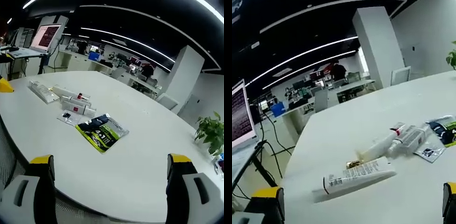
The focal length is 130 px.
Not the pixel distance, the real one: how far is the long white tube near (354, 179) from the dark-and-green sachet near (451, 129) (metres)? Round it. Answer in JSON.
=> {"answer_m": 0.30}
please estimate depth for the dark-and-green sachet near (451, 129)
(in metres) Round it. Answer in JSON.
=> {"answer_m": 0.28}
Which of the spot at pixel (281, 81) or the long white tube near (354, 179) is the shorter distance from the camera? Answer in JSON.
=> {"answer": "long white tube near (354, 179)"}
